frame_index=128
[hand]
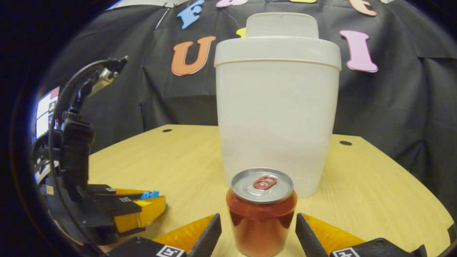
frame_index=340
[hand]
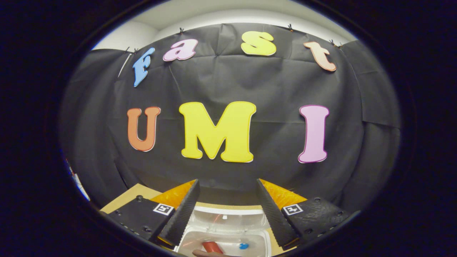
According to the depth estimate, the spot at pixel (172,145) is 21 inches from the camera.
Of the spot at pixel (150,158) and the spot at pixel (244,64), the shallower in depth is the spot at pixel (244,64).
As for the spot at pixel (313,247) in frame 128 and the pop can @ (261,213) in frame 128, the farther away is the pop can @ (261,213) in frame 128.
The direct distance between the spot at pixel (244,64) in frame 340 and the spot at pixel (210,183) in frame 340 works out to 27 inches.
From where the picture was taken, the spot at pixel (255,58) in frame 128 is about 8 inches away.
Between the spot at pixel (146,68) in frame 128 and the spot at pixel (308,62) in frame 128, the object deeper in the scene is the spot at pixel (146,68) in frame 128.
